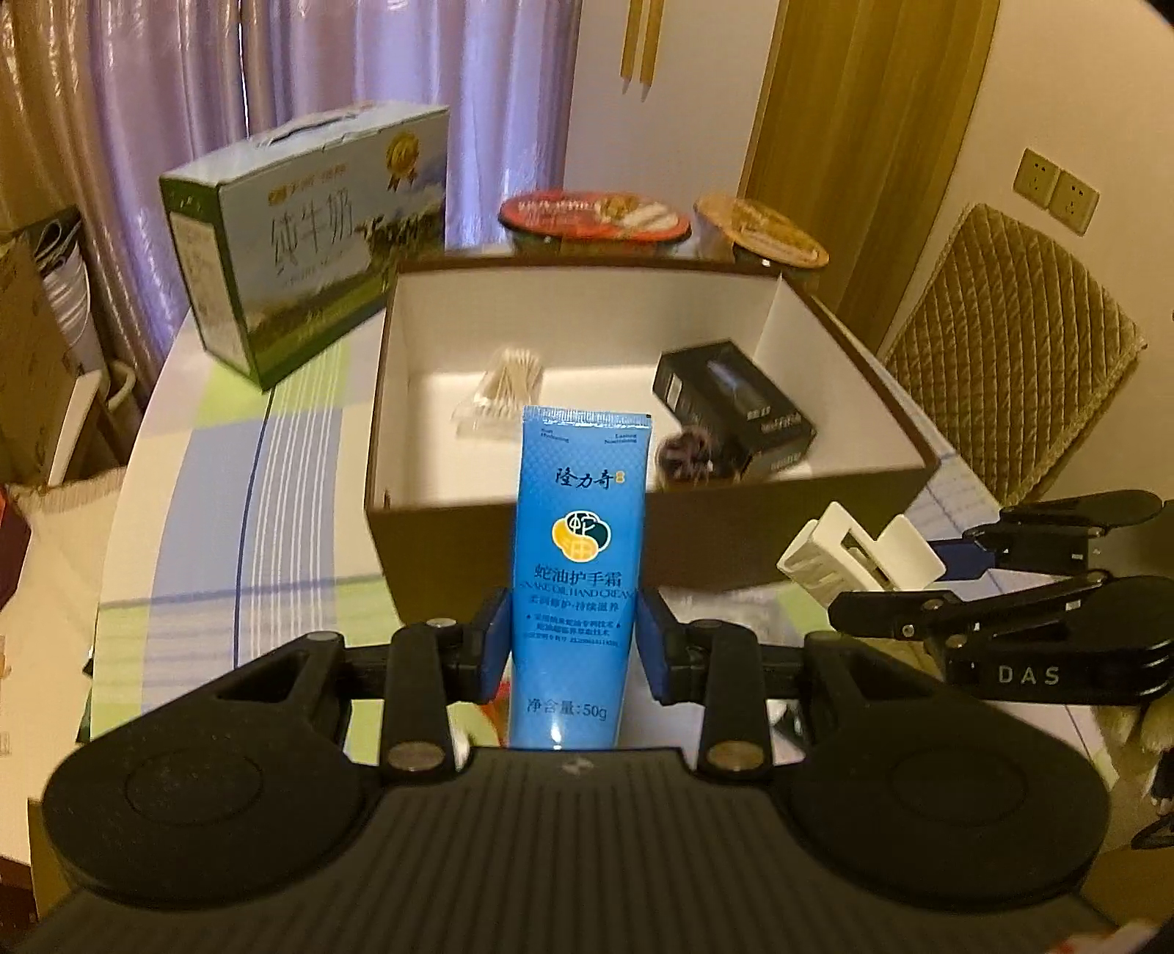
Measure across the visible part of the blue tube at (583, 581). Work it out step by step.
Actual span ≈ 3.0 cm
Opposite edges: (513, 576), (636, 585)
Span in the image = sqrt((636 - 513)^2 + (585 - 576)^2) = 123 px
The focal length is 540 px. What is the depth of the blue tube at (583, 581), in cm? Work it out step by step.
Distance from the camera = focal length * actual span / span in the image = 540 * 3.0 / 123 = 13.2 cm
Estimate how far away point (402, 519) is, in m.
0.23
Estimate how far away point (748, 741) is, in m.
0.06
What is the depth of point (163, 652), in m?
0.27
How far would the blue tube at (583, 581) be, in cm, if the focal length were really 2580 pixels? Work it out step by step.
Distance from the camera = focal length * actual span / span in the image = 2580 * 3.0 / 123 = 62.9 cm
